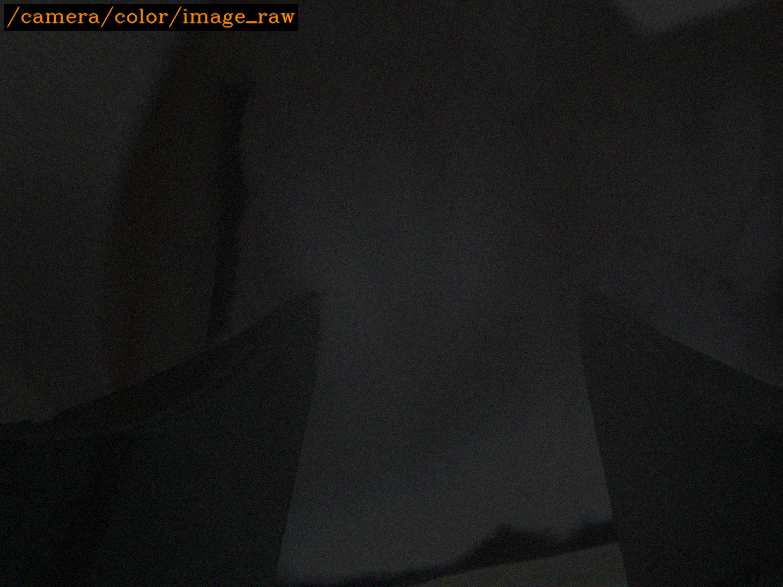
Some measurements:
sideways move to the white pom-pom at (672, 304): Right 74 mm
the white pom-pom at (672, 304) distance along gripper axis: 23 mm
